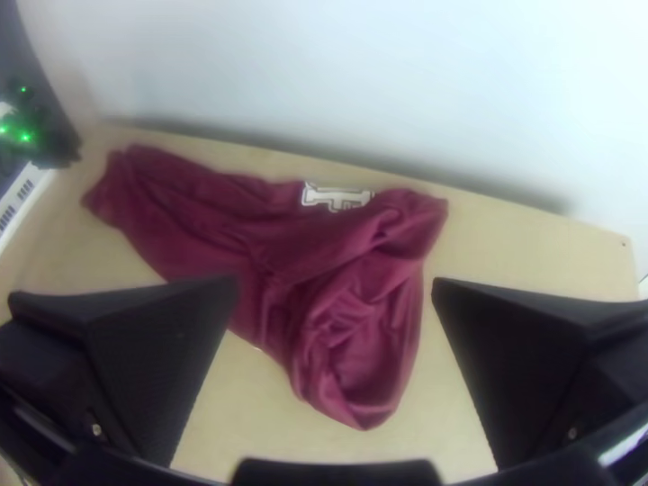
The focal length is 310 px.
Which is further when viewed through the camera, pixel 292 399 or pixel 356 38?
pixel 356 38

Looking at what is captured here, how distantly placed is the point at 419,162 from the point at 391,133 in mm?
76

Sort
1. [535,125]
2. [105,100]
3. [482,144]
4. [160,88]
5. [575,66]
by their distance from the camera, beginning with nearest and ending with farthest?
[575,66], [535,125], [482,144], [160,88], [105,100]

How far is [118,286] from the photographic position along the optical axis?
0.373 m

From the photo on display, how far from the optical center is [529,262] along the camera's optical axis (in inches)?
12.42

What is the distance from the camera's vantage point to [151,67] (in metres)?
0.573

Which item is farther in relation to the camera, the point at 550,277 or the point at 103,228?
the point at 103,228

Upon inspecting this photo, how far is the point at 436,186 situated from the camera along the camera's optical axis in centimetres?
40.0

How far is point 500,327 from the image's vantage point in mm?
66

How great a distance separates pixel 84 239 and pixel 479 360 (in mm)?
598

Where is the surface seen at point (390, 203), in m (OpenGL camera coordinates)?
(0.076, 0.045, -0.350)

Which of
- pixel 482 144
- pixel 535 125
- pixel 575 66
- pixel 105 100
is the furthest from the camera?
pixel 105 100

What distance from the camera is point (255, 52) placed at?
456 mm

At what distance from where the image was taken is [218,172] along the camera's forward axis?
0.473m

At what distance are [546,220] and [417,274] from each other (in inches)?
8.17

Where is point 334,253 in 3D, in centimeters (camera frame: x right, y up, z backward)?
(1.0, -1.1, -31.4)

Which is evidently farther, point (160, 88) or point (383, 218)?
point (160, 88)

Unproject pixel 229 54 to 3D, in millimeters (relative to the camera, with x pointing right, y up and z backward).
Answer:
(-180, 342, -476)

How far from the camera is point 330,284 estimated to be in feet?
0.979

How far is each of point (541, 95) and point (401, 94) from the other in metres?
0.217

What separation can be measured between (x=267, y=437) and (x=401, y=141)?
18.97 inches

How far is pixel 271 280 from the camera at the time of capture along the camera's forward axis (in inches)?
13.38

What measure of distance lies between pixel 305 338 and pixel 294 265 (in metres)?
0.079
